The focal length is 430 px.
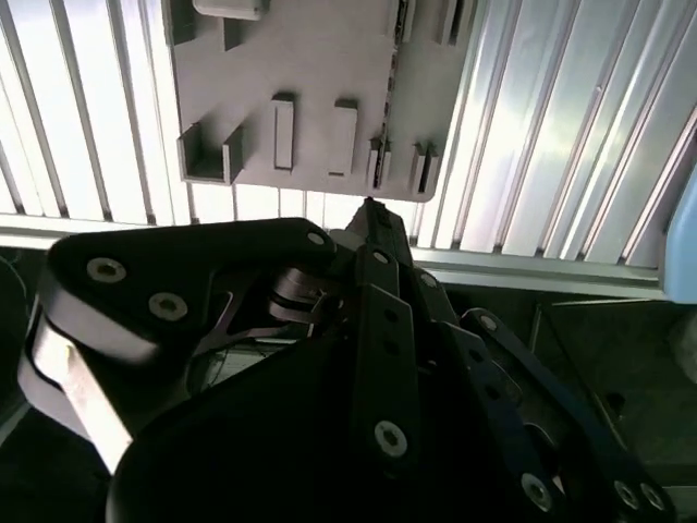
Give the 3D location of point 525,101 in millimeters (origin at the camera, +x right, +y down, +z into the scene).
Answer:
(135, -119, 325)

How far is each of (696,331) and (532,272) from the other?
118.3cm

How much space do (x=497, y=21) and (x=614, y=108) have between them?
0.115 m

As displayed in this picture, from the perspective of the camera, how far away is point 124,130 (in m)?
0.345

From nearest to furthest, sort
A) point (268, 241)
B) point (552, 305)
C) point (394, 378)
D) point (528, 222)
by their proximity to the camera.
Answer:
point (394, 378), point (268, 241), point (528, 222), point (552, 305)

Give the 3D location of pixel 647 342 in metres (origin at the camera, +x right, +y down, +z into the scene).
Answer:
(0.947, 0.265, 1.346)

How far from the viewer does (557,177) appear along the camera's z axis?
0.356 metres

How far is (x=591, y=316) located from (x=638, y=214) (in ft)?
3.554

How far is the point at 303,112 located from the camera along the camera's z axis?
32.8 centimetres

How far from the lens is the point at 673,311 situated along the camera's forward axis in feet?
4.188

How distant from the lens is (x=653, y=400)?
1465 mm

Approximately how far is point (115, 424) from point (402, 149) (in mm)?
308

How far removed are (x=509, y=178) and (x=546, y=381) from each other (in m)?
0.286

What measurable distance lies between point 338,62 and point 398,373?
0.921 ft

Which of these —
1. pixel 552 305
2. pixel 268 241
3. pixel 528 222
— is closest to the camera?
pixel 268 241

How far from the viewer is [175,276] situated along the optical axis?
0.080m

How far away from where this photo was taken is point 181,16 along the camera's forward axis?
0.276 m

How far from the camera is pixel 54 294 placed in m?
0.069

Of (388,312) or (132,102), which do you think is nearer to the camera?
(388,312)

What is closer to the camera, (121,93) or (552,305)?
(121,93)

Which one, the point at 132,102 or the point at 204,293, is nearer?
the point at 204,293

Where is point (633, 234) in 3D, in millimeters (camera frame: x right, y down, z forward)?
(255, -21, 381)

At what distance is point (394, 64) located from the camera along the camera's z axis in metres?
0.300
